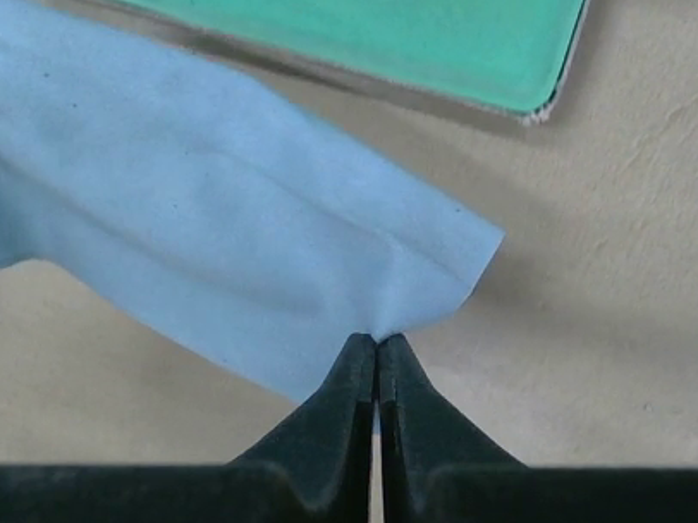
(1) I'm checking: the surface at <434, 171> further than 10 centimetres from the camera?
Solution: Yes.
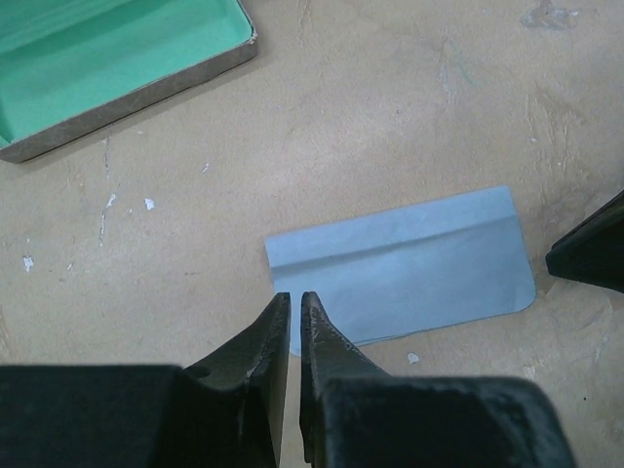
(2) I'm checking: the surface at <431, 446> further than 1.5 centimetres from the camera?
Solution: Yes.
